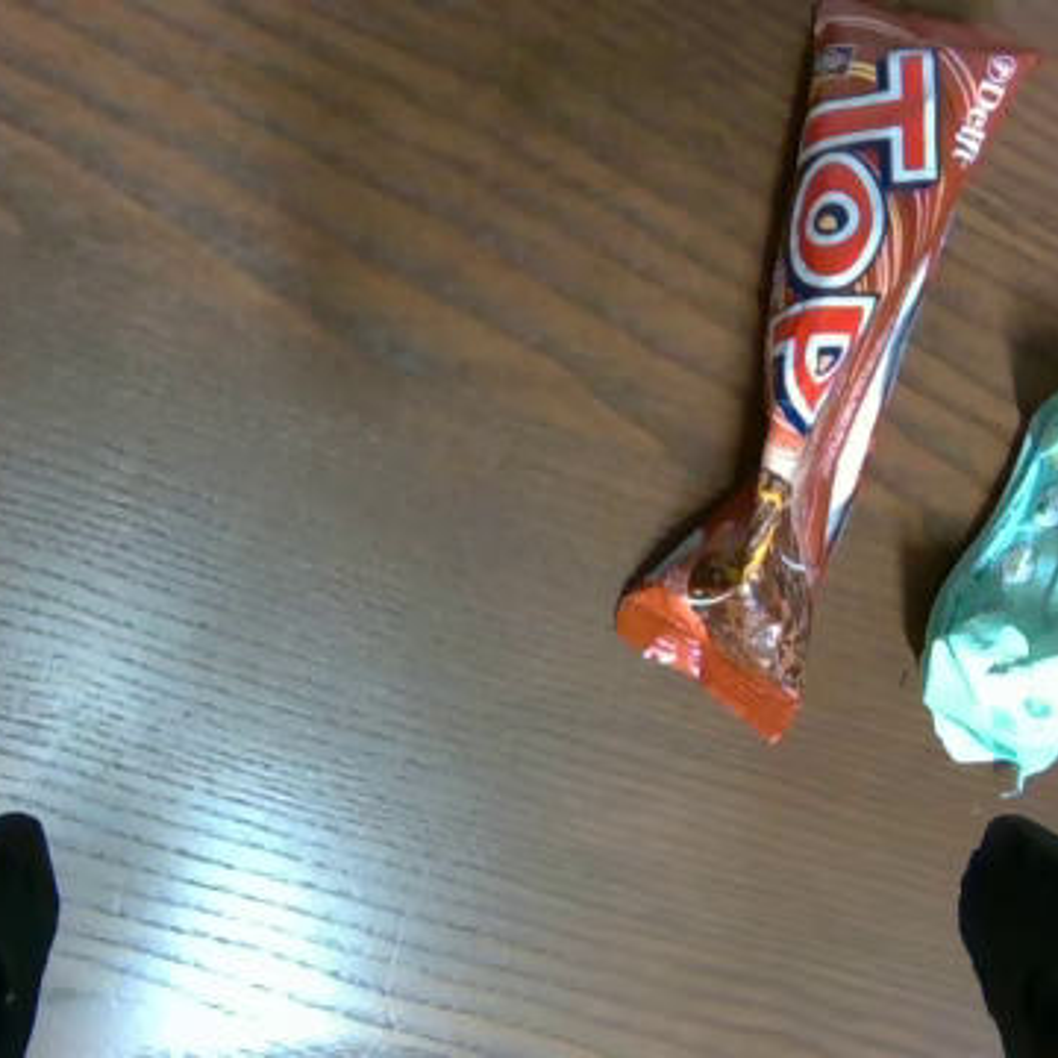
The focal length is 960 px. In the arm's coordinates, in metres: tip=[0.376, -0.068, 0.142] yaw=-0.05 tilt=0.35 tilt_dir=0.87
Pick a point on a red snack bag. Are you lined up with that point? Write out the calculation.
Red snack bag: at (915, 83)
Where the gripper would land: (378, 564)
Error right in the image ≈ 0.117 m
Error up in the image ≈ 0.111 m
Image right, in the arm's axes = (cos(yaw), sin(yaw)) = (cos(-0.05), sin(-0.05)) = (0.999, -0.050)
Image up, in the arm's axes = (-sin(yaw), cos(yaw)) = (0.050, 0.999)
Move = error right · image right + error up · image up = 0.117 · (0.999, -0.050) + 0.111 · (0.050, 0.999) = (0.122, 0.105) m
Goal = tip + move = (0.376, -0.068) + (0.122, 0.105) = (0.498, 0.037) m
Length of the move = √(0.122² + 0.105²) = 0.161 m
Lined up (within 0.02 m)? 0.161 ≥ 0.02, so no
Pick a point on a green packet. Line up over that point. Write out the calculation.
Green packet: at (1044, 612)
Where the gripper would land: (378, 564)
Error right in the image ≈ 0.164 m
Error up in the image ≈ -0.012 m
Image right, in the arm's axes = (cos(yaw), sin(yaw)) = (cos(-0.05), sin(-0.05)) = (0.999, -0.050)
Image up, in the arm's axes = (-sin(yaw), cos(yaw)) = (0.050, 0.999)
Move = error right · image right + error up · image up = 0.164 · (0.999, -0.050) + (-0.012) · (0.050, 0.999) = (0.163, -0.020) m
Goal = tip + move = (0.376, -0.068) + (0.163, -0.020) = (0.539, -0.088) m
Length of the move = √(0.163² + (-0.020)²) = 0.164 m
Lined up before the move (within 0.02 m)? 0.164 ≥ 0.02, so no
